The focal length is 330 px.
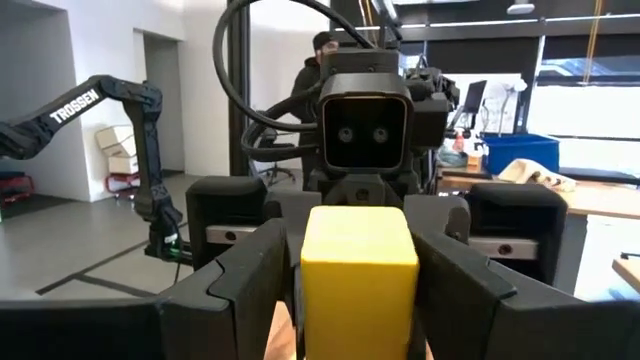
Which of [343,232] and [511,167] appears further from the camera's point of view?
[511,167]

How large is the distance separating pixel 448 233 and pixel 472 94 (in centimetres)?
345.1

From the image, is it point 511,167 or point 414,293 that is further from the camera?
point 511,167

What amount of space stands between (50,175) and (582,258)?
5.177m

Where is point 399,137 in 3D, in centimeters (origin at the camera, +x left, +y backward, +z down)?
(-4.4, -17.6, -2.1)

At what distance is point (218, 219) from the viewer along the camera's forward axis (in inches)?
7.21

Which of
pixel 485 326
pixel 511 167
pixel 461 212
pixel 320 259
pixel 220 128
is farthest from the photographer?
pixel 220 128

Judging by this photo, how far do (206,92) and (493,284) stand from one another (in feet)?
15.936

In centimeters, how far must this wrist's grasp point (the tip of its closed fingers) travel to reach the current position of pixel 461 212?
6.6

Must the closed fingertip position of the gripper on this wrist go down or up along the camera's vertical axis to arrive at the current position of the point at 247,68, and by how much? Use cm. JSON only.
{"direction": "up", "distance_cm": 22.4}

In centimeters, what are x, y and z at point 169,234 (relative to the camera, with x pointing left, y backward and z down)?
(35.8, -78.8, 13.9)

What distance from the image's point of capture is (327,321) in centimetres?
8.8

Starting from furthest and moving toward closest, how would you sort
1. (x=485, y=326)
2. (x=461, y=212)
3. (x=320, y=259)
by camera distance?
1. (x=461, y=212)
2. (x=320, y=259)
3. (x=485, y=326)

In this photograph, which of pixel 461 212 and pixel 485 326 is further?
pixel 461 212

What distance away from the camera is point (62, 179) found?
3.929 meters

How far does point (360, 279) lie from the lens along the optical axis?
0.275ft

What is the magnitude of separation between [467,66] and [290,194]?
4.446 metres

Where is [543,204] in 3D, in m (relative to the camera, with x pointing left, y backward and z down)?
(-0.105, -0.151, 0.013)

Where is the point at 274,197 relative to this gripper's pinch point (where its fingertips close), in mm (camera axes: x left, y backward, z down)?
(32, -55, -8)

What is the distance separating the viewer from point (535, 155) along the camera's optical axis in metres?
1.986

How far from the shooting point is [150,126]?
757 mm

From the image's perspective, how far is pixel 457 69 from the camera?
4023mm

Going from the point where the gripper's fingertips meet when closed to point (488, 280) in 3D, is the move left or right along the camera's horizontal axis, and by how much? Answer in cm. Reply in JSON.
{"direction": "right", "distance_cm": 2.4}

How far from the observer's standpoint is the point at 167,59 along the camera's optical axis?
4583 mm

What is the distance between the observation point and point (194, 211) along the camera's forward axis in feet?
0.580

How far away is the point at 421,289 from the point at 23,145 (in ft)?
2.744
